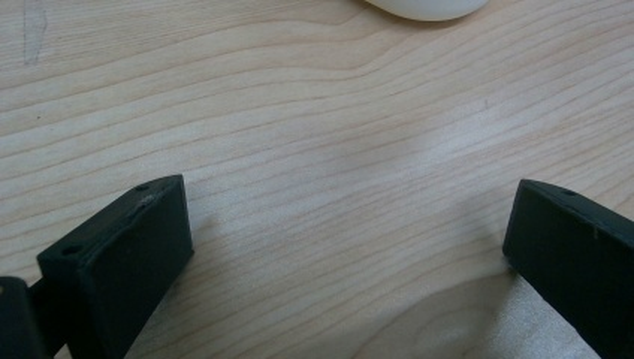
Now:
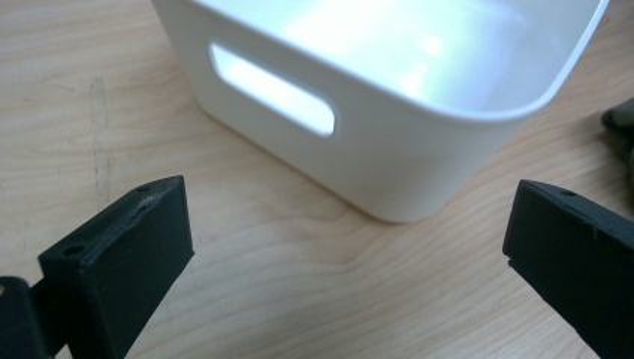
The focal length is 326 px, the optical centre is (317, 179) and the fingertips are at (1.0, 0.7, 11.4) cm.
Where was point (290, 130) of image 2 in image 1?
out of view
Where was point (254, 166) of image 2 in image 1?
out of view
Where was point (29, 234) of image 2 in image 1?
out of view
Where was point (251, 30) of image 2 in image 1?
out of view
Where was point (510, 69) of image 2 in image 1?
out of view
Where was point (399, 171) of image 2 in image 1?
out of view
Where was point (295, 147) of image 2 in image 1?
out of view
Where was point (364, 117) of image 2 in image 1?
out of view
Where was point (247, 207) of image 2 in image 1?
[221, 8]
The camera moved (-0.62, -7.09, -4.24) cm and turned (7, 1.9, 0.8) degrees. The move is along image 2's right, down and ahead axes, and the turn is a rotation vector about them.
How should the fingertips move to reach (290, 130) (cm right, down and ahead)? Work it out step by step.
In image 1: out of view, so can't triangulate
Depth by eye ≈ 16.4 cm
Right of the camera = (x - centre x) * depth / focal length = (290 - 317) * 16.4 / 326 = -1.4 cm
Down from the camera = (y - centre y) * depth / focal length = (130 - 179) * 16.4 / 326 = -2.5 cm
Offset = (right, down, depth) - fingertips = (-1.4, -2.5, 16.4) - (1.0, 0.7, 11.4) = (-2.4, -3.2, 5.0) cm
Between the fingers? no
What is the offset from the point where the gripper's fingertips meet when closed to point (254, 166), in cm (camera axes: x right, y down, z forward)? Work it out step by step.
In image 1: out of view, so can't triangulate
Depth by eye ≈ 20.2 cm
Right of the camera = (x - centre x) * depth / focal length = (254 - 317) * 20.2 / 326 = -3.9 cm
Down from the camera = (y - centre y) * depth / focal length = (166 - 179) * 20.2 / 326 = -0.8 cm
Offset = (right, down, depth) - fingertips = (-3.9, -0.8, 20.2) - (1.0, 0.7, 11.4) = (-4.9, -1.5, 8.8) cm
Between the fingers? no
